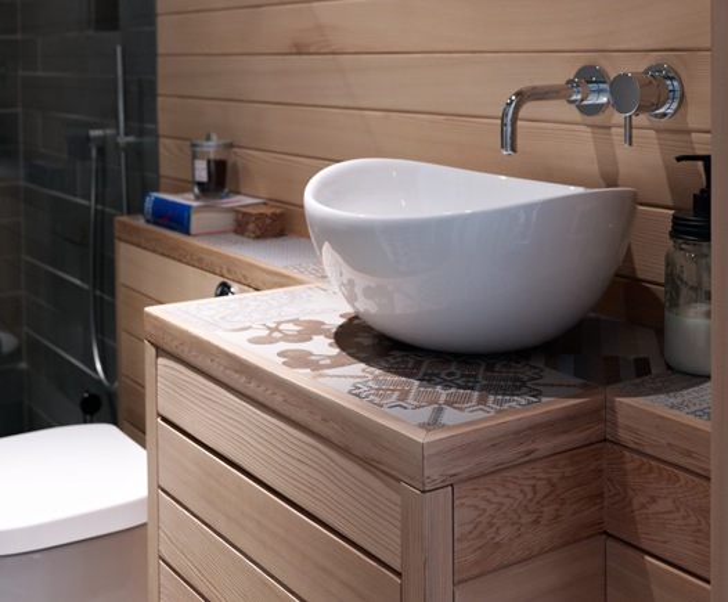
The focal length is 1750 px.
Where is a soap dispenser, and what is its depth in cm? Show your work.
Pixel: (689, 283)
Edges: (684, 371), (695, 155)
Size in pixels = √((695 − 684)² + (371 − 155)²) = 216 px
Physical size ≈ 18.5 cm
Depth = focal length × physical size / size in pixels = 1750 × 18.5 / 216 = 149.9 cm
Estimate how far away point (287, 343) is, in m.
1.597
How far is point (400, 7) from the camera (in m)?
1.951
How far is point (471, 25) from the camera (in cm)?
184.5
